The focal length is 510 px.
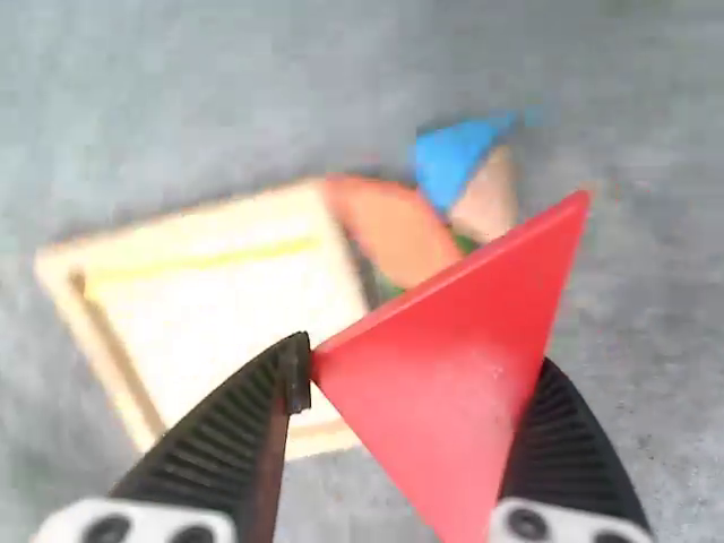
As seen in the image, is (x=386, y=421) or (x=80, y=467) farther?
(x=80, y=467)

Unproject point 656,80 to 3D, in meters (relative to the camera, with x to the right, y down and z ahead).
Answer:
(0.105, -0.065, 0.181)

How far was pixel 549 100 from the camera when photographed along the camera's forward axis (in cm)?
18.6

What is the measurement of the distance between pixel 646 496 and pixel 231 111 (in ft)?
0.852

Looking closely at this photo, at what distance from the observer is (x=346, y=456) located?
10.08 inches

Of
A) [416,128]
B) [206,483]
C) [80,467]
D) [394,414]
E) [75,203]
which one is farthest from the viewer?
[80,467]

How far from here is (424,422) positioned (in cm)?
11.8

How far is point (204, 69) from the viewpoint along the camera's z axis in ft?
0.629

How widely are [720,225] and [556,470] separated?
0.534 feet

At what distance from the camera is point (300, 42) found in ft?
0.609

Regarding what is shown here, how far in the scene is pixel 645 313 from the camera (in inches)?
8.42

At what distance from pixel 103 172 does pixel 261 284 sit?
0.258ft

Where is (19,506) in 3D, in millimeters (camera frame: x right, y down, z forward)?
(-192, 138, 293)

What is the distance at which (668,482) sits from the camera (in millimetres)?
245

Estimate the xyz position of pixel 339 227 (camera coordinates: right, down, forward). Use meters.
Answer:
(-0.006, -0.015, 0.202)

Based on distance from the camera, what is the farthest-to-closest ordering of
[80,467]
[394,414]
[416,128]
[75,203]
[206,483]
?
[80,467]
[75,203]
[416,128]
[394,414]
[206,483]

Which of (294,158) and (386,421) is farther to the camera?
(294,158)

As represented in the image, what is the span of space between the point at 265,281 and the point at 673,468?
209 millimetres

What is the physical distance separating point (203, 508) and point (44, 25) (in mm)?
193

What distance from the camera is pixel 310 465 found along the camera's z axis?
261 millimetres

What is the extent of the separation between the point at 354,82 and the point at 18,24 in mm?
127

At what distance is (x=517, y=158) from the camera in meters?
0.195
